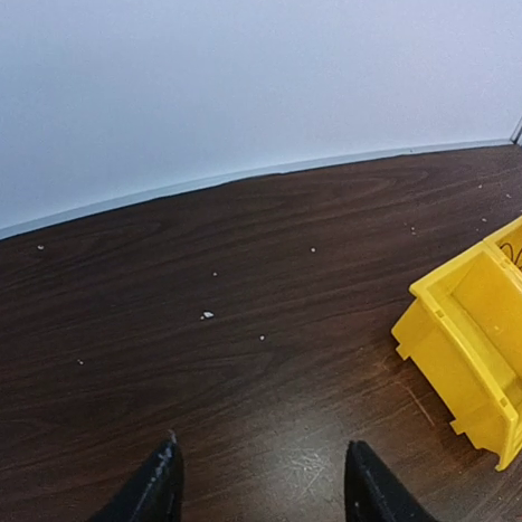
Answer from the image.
The yellow bin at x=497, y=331 lies ahead of the gripper tips, along the gripper axis, by 0.218m.
Measured left/right from the fingertips, the yellow bin sits 0.246m right.
